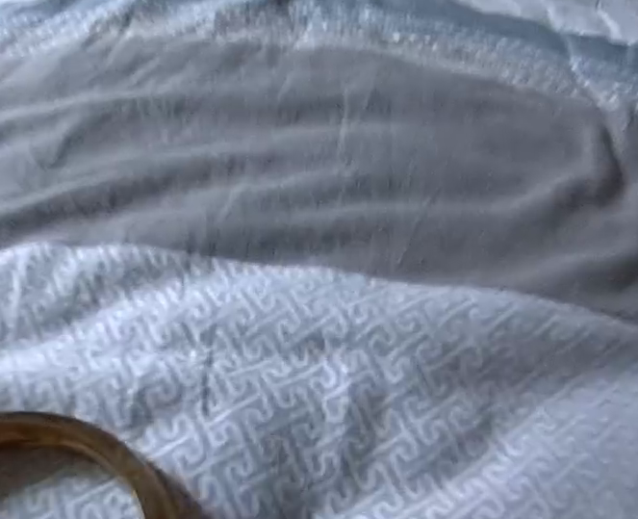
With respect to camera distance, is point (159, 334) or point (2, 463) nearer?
point (2, 463)

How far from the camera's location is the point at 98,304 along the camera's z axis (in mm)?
155

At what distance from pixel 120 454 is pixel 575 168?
0.194m

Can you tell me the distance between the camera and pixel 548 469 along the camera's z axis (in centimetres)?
12.7

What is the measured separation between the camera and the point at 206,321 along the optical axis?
0.152 meters

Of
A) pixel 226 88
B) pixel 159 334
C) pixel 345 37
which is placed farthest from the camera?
pixel 345 37

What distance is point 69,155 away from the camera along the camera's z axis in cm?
20.8

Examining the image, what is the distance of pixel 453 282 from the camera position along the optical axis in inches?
6.54

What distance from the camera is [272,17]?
1.007 feet

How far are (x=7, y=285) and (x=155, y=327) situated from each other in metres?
0.052

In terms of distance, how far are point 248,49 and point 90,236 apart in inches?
5.59

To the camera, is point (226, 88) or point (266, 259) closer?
point (266, 259)

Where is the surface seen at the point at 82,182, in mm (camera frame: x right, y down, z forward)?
(-81, -29, 195)

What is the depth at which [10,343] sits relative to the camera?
0.146 m

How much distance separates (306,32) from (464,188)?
0.142 m

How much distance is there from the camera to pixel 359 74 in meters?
0.258

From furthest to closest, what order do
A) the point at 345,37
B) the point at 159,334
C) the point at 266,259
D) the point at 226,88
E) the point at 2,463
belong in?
the point at 345,37
the point at 226,88
the point at 266,259
the point at 159,334
the point at 2,463

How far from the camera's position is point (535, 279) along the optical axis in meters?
0.170

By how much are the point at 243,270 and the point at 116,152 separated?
7.9 cm

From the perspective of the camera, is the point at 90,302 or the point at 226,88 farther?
the point at 226,88

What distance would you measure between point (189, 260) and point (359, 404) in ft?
0.214

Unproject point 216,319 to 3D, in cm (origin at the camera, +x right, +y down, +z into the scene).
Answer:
(-2.7, 1.6, 15.2)

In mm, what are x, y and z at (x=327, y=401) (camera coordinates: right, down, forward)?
(2, 33, 137)
